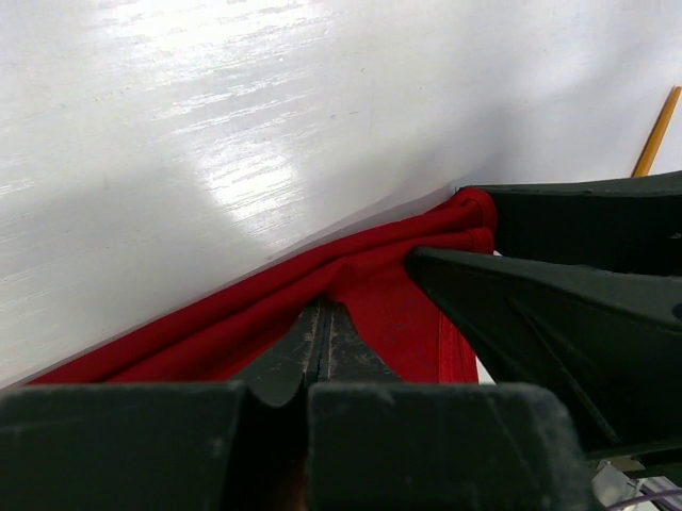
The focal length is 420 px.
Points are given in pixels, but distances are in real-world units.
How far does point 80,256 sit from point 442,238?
0.113 m

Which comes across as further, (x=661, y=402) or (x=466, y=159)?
(x=466, y=159)

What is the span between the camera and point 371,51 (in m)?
0.122

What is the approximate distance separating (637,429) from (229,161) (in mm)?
129

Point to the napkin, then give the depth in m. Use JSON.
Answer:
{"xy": [214, 325], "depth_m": 0.127}

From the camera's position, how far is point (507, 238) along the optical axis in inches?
6.45

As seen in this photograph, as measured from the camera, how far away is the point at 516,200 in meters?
0.153

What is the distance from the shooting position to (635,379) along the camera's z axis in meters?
0.101

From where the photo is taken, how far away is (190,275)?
121 mm

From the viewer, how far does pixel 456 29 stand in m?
0.134

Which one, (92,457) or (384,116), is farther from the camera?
(384,116)

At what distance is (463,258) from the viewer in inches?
5.00

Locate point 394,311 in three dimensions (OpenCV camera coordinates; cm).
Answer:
(2.1, 2.0, 17.0)

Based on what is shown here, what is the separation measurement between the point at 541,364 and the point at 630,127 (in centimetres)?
17.5

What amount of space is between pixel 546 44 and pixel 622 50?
5.9 cm

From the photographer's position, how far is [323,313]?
4.97 inches

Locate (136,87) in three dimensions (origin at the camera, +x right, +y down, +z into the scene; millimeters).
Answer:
(-47, -39, 94)

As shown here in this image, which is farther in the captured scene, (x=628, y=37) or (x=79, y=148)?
(x=628, y=37)
